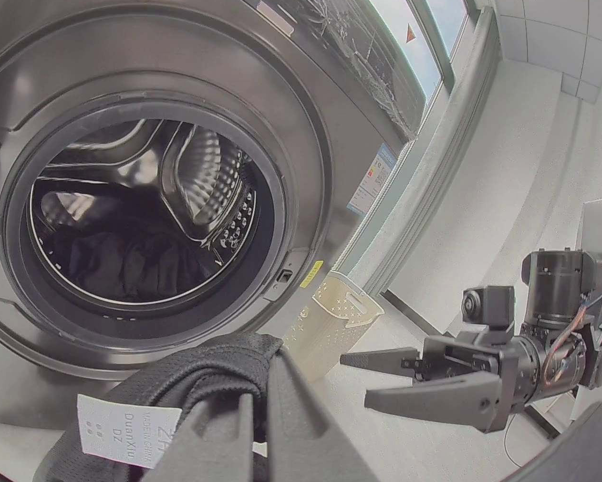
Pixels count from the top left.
- How far into the scene is the point at (308, 21), counting from the camera?
- Roughly 0.181 m.
- What's the as-the-crow-flies distance from the point at (71, 299) to the point at (275, 231)?
- Roughly 0.288 m.
- How much distance separates the camera from the point at (275, 231)?
- Roughly 0.315 m.
- I need to know which is nearer the camera, the point at (327, 133) or the point at (285, 232).
- The point at (327, 133).
- Where along the depth axis is the point at (219, 5), counting from the camera?
- Roughly 0.136 m.
- between the point at (86, 176) and the point at (71, 299) which is further from camera
- The point at (86, 176).
